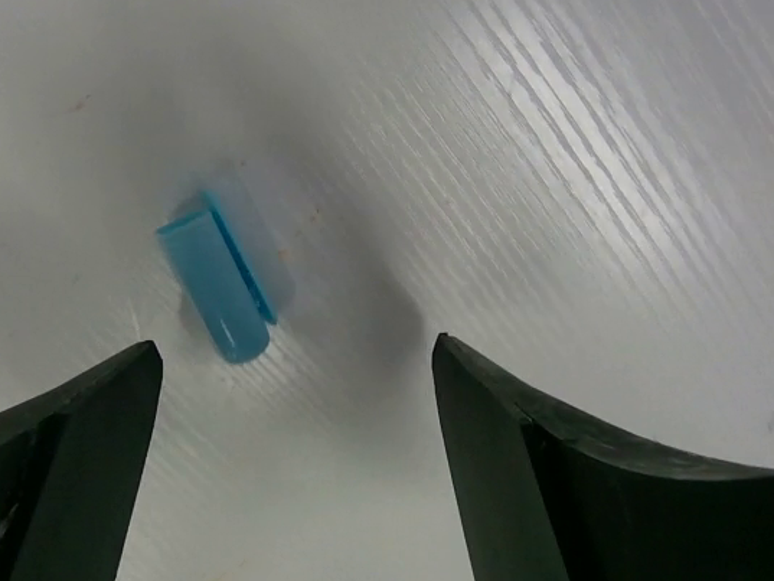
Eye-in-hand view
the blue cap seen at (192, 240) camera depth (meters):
0.145
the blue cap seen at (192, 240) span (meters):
0.042
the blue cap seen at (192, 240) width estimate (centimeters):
1.5
